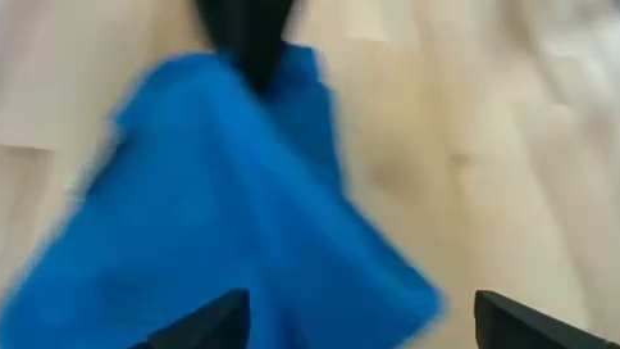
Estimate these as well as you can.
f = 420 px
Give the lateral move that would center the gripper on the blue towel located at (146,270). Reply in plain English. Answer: To line the gripper up with the blue towel located at (146,270), it needs to move 0.072 m to the left.
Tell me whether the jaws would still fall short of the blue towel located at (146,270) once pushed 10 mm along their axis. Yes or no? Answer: yes
